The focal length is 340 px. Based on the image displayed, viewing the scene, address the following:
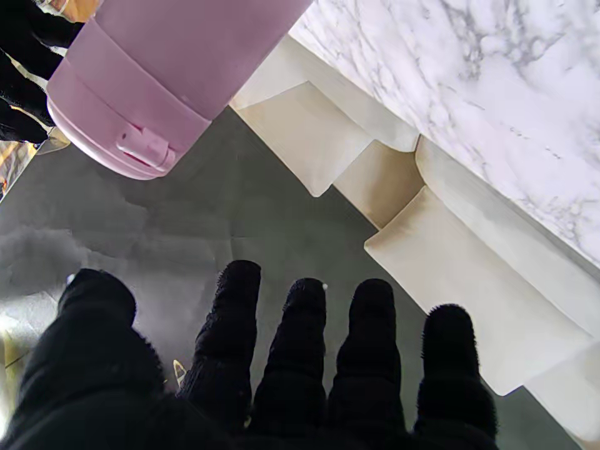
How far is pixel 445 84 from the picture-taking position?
0.313m

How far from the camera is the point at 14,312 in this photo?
846 mm

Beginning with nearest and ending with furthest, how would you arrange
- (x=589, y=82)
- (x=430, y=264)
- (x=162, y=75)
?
(x=162, y=75)
(x=589, y=82)
(x=430, y=264)

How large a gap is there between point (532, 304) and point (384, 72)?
1.277ft

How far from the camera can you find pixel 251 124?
27.94 inches

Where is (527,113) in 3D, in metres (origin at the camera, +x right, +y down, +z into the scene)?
(0.161, -0.079, 0.255)

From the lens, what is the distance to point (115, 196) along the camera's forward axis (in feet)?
2.593

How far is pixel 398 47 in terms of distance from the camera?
1.081 feet

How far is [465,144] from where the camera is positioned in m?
0.384

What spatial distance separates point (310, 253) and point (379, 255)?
12.4 centimetres

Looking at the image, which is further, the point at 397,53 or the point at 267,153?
the point at 267,153

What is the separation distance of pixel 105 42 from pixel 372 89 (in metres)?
0.396

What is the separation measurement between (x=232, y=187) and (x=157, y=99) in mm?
563

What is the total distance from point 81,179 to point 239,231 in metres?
0.475

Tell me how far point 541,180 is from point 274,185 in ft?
1.486

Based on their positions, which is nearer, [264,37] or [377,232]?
[264,37]

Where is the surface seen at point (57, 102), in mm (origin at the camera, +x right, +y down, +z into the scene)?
(-103, -52, 140)

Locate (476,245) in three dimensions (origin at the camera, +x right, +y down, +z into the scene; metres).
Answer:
(0.276, 0.034, 0.554)

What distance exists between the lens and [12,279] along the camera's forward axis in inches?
34.08

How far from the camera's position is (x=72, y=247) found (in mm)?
814

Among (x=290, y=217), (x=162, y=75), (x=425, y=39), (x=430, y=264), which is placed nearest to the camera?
(x=162, y=75)

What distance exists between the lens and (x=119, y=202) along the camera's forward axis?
78.4 centimetres

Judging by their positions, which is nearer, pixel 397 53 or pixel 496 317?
pixel 397 53
